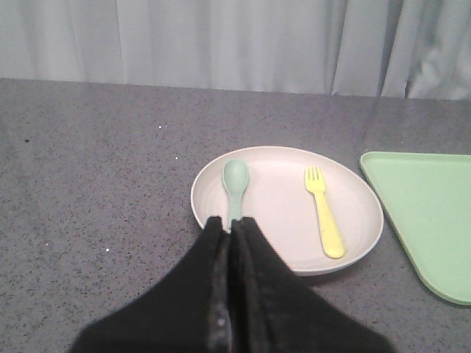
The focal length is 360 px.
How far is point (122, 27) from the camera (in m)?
0.71
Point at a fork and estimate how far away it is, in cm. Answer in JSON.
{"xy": [333, 244], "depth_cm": 39.6}
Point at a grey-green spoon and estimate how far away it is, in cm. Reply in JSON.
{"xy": [236, 169], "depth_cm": 49.0}
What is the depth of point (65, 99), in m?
0.69
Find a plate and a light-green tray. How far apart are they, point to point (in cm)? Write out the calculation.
Plate: at (277, 200), depth ≈ 47.0 cm
Light-green tray: at (422, 189), depth ≈ 50.4 cm
Difference across the image ≈ 20.6 cm
Depth difference = 50.4 - 47.0 = 3.4 cm
Straight-line distance = sqrt(difference across the image^2 + depth difference^2) = sqrt(20.6^2 + 3.4^2) = 20.9 cm
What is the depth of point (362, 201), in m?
0.45
